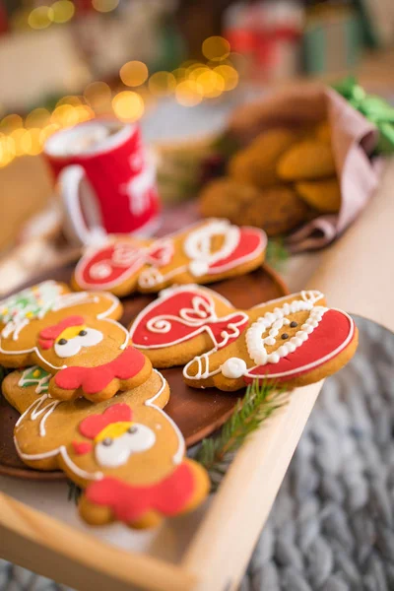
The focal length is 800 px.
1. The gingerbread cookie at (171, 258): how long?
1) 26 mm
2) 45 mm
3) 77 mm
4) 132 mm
4
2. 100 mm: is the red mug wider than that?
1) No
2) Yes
1
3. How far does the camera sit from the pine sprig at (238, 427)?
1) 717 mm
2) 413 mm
2
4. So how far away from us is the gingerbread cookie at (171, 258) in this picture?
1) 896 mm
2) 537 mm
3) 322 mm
2
